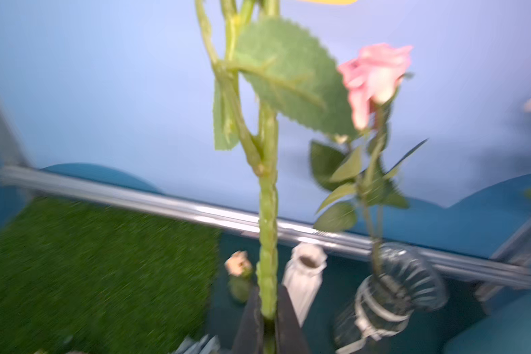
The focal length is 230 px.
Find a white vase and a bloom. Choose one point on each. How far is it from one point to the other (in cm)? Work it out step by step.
White vase: at (305, 265), depth ≈ 37.7 cm
Bloom: at (373, 73), depth ≈ 21.7 cm
Difference across the image ≈ 23.1 cm
Depth difference = 37.7 - 21.7 = 16.0 cm
Total distance = √(difference across the image² + depth difference²) = √(23.1² + 16.0²) = 28.1 cm
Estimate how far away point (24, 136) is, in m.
0.528
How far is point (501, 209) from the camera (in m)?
0.463
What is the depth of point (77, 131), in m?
0.500
